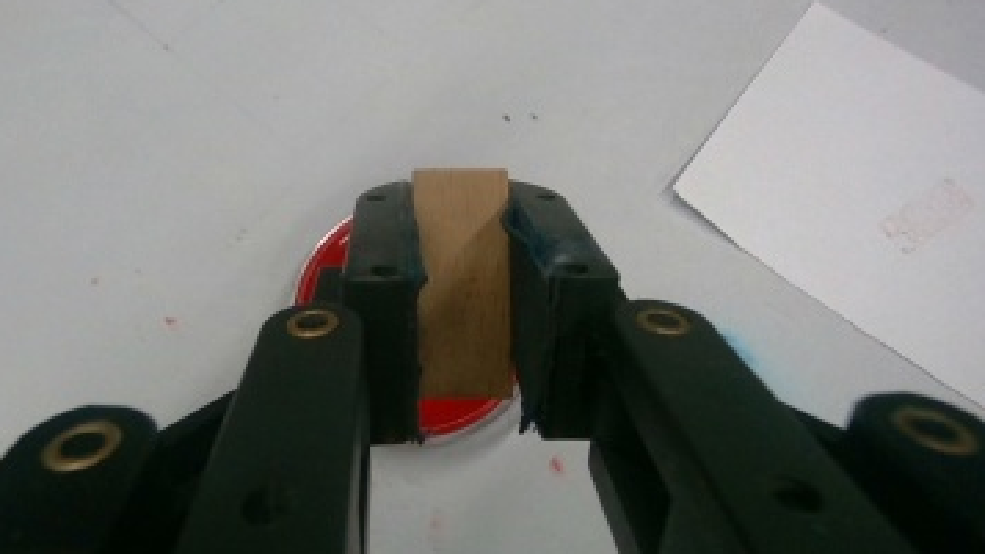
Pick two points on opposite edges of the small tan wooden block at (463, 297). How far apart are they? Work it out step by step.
Real size ≈ 3.7 cm
Endpoints: (460, 168), (466, 394)
Apparent size = √((466 - 460)² + (394 - 168)²) = 226 px
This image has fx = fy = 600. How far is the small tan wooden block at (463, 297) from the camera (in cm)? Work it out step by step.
Depth = focal length · real size / apparent size = 600 · 3.7 / 226 = 9.8 cm
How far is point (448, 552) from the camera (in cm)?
17.9
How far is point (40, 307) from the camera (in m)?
0.208
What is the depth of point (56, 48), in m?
0.239
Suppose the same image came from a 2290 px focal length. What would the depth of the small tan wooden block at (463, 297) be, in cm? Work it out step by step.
Depth = focal length · real size / apparent size = 2290 · 3.7 / 226 = 37.5 cm
